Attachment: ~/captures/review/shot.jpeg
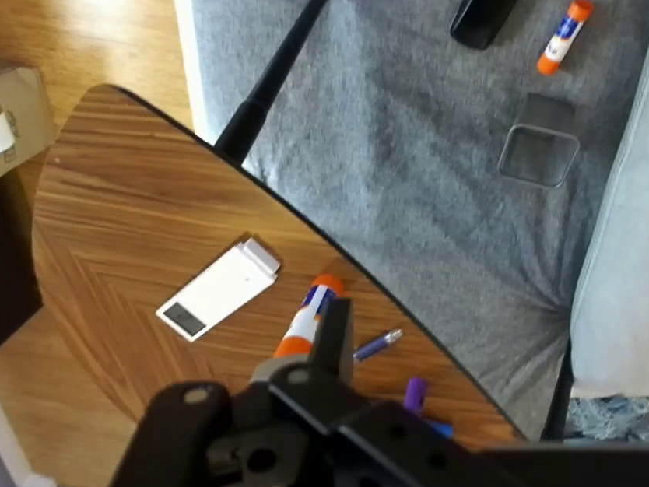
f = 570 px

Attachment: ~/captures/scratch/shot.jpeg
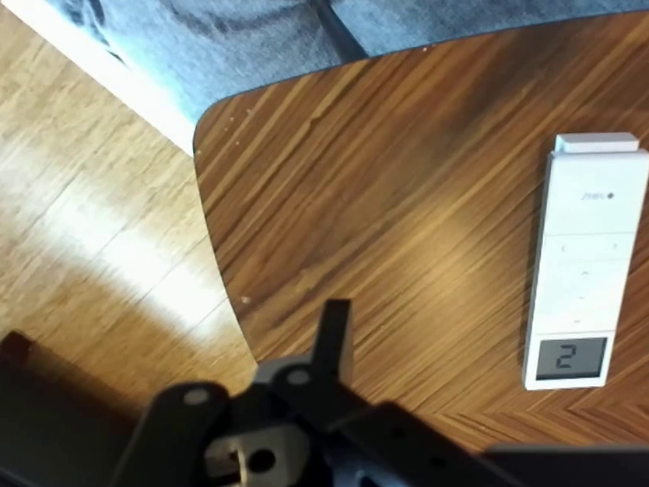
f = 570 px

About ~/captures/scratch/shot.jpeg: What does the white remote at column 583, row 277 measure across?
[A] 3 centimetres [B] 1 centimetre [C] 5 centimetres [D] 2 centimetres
C
